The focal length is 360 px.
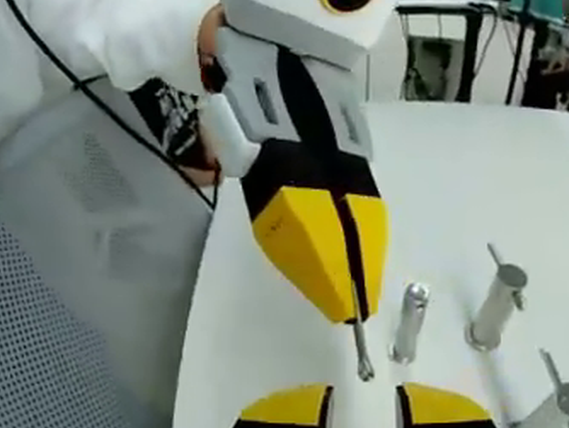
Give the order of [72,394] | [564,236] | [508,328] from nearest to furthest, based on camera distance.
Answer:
[72,394] → [508,328] → [564,236]

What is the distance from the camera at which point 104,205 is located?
262 mm

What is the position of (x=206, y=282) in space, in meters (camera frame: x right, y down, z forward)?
(-0.062, 0.053, 0.280)

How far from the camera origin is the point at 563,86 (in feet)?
5.488

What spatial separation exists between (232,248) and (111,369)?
5.63 inches

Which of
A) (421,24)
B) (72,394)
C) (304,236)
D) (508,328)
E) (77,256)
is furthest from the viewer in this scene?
(421,24)

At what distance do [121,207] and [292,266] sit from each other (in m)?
0.207

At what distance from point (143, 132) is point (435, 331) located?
11.25 inches

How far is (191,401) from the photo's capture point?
0.200 m

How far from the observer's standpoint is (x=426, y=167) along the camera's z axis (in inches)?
15.12

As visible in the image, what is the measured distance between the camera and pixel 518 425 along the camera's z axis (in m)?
0.141

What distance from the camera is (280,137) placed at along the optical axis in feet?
0.432

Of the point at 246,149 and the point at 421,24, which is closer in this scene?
the point at 246,149

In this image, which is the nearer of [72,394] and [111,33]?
[72,394]

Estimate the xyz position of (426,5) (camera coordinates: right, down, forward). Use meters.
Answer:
(0.229, -0.365, 0.520)

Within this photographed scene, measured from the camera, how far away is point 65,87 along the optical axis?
242 mm

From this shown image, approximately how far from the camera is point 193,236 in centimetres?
32.7

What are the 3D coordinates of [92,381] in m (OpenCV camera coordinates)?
(-0.133, 0.107, 0.200)

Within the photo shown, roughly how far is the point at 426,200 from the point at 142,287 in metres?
0.270

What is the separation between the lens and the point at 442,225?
30.3 cm

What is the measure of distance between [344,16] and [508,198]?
28.2cm

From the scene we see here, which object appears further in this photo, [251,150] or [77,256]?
[77,256]

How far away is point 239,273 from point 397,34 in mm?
923
